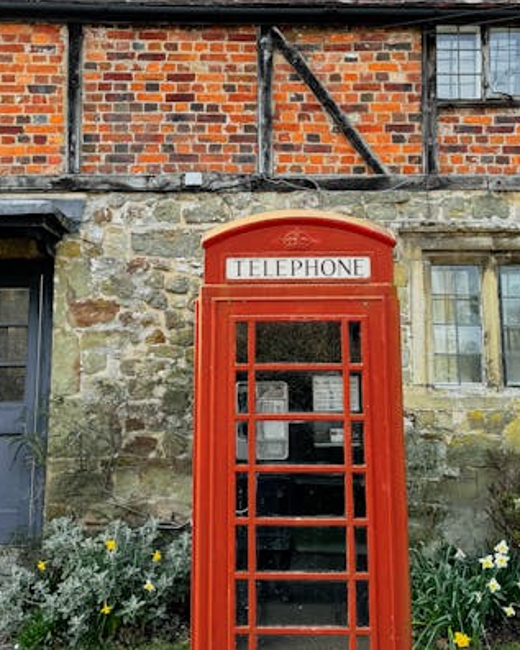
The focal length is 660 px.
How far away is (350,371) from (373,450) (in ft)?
1.15

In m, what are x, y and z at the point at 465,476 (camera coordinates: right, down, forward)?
(1.75, 1.31, 5.87)

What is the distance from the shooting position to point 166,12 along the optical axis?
239 inches

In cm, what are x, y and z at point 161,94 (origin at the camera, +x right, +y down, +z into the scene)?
(-92, -212, 612)

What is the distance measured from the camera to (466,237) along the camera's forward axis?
244 inches

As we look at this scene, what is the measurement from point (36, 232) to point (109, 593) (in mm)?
2911

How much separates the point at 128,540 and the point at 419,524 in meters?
2.47

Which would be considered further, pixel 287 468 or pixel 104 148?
pixel 104 148

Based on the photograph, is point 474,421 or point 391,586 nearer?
point 391,586

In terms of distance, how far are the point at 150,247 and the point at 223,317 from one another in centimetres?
319

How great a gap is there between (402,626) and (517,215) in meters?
4.41

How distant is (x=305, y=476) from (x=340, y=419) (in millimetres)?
293

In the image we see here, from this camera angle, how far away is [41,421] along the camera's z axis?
581 centimetres

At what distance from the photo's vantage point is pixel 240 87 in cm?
619

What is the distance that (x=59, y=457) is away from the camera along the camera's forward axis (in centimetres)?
554

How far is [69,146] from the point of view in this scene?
5.97m

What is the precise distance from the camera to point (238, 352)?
2.92m

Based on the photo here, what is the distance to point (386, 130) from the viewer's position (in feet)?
20.6

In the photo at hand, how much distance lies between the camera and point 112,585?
4490 millimetres

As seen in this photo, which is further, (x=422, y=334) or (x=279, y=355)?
(x=422, y=334)

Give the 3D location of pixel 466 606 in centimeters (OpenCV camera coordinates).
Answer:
(141, 193, 465)
